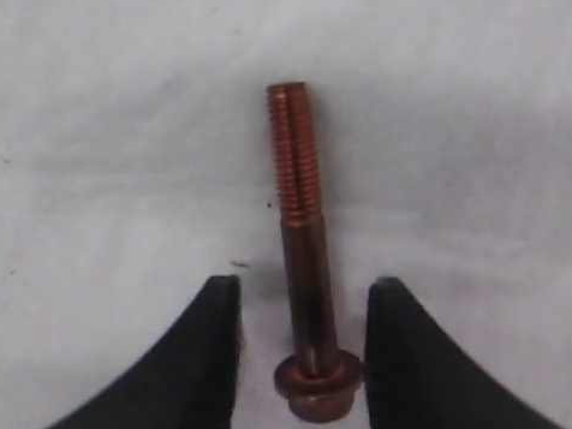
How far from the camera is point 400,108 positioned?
13.8 cm

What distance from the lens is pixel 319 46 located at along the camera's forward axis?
13.1cm

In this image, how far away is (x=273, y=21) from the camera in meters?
0.128

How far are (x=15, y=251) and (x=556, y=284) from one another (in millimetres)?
136

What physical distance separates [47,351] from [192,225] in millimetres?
47

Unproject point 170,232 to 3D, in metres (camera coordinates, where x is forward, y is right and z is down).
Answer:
(0.142, -0.027, 0.004)

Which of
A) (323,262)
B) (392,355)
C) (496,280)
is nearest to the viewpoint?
(392,355)

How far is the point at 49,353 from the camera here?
149 millimetres

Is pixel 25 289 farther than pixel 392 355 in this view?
Yes

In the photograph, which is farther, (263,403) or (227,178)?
(263,403)

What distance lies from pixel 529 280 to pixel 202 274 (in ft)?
0.280

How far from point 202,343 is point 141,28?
0.071 metres

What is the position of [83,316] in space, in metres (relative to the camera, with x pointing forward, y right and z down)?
(0.147, -0.048, 0.024)

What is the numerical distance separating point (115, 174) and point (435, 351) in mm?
82

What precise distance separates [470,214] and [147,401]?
0.327 ft

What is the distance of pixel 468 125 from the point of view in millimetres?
141

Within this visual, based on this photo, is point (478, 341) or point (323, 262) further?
point (478, 341)

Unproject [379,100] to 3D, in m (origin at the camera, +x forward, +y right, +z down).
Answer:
(0.137, 0.022, -0.027)

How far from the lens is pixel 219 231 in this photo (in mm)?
143

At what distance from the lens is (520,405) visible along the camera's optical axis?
0.261 ft

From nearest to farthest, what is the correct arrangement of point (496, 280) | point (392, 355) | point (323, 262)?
point (392, 355)
point (323, 262)
point (496, 280)

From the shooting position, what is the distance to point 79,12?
0.124 meters

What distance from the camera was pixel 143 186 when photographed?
5.43 inches
